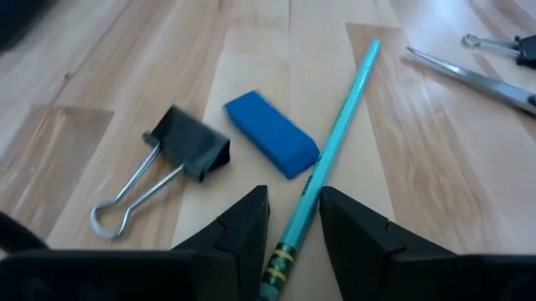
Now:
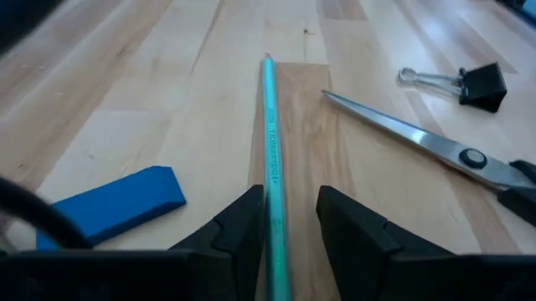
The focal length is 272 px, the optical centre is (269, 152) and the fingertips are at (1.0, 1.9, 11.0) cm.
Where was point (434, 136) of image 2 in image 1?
[503, 85]
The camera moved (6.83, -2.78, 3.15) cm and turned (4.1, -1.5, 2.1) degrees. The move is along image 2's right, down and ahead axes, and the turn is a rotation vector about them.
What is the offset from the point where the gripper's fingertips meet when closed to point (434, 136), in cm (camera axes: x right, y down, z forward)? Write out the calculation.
In image 1: (503, 85)
Lens distortion: small
With the camera's turn undone = (503, 85) rotated by (-4.1, 1.5, -2.1) degrees = (509, 95)
Parallax in x = 509 - 434 = 75 px
Pixels from centre = 509 - 269 = 240 px
Depth = (focal length * move right - pixels from centre * move ahead) / parallax = (272 * 6.83 - 240 * 3.15) / 75 = (1857.76 - 756) / 75 = 1101.76 / 75 = 14.7 cm
Right of the camera = (x - centre x) * depth / focal length = (434 - 269) * 14.7 / 272 = 8.9 cm
Down from the camera = (y - centre y) * depth / focal length = (136 - 152) * 14.7 / 272 = -0.9 cm
From the fingertips = (right, down, depth) - fingertips = (8.9, -0.9, 14.7) - (1.0, 1.9, 11.0) = (7.9, -2.8, 3.7) cm
Between the fingers? no
